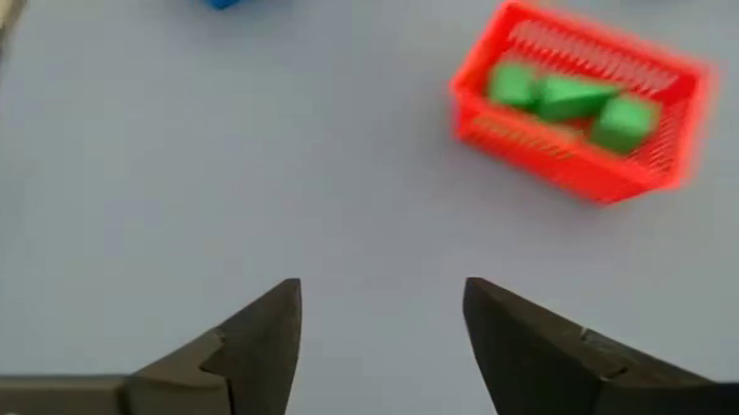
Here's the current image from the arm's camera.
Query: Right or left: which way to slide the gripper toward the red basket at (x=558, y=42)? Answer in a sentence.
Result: The lateral correction needed for the red basket is to the right.
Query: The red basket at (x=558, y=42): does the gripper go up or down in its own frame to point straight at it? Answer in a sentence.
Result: To aim directly at the red basket at (x=558, y=42), the end effector must shift, in its own frame, up.
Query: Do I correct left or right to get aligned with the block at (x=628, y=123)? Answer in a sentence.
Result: From the hand's current position, the block at (x=628, y=123) is to the right.
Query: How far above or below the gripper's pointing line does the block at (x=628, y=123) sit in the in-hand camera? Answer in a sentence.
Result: In the gripper's frame, the block at (x=628, y=123) sits relative to its pointing line, up or down, at 24 mm up.
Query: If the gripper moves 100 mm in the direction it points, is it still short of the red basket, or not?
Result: yes
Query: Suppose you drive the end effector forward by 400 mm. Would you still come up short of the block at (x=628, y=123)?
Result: no
